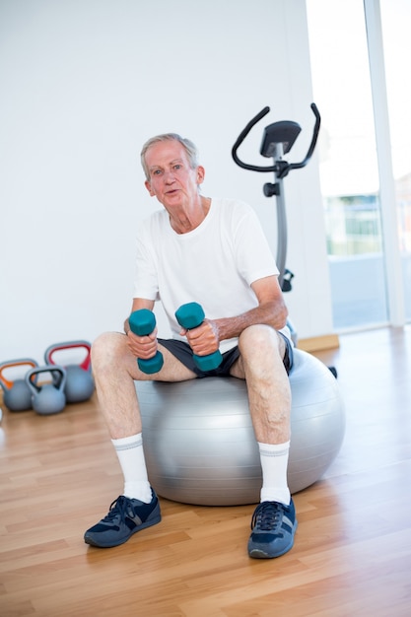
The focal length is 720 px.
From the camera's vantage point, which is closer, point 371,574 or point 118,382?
point 371,574

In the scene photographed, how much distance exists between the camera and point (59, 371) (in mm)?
3625

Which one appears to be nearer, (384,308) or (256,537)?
(256,537)

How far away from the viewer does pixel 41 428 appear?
3268mm

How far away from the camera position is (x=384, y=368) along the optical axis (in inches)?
141

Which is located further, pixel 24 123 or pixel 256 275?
pixel 24 123

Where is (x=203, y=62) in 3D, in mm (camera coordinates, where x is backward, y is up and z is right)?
(-4168, 1428, -11)

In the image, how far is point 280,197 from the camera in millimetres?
2930

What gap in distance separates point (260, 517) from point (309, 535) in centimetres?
14

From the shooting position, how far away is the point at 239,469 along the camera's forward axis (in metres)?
1.85

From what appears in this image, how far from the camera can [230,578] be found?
153 cm

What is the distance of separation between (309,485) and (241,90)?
286 cm

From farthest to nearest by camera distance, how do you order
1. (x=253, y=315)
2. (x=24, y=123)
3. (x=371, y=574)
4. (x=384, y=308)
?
(x=384, y=308)
(x=24, y=123)
(x=253, y=315)
(x=371, y=574)

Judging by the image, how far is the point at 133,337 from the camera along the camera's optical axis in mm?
1714

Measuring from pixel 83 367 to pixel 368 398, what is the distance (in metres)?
1.58

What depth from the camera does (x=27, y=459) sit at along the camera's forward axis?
8.96 ft

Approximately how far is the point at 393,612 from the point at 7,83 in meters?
3.35

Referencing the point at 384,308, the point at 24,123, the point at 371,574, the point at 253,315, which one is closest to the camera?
the point at 371,574

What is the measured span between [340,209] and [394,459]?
2.76 meters

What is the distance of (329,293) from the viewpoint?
4.55 meters

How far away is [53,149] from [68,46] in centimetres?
56

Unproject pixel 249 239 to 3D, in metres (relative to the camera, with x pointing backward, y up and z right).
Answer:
(-1.92, 0.18, 0.12)

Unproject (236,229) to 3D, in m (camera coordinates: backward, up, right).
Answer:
(-1.95, 0.22, 0.08)
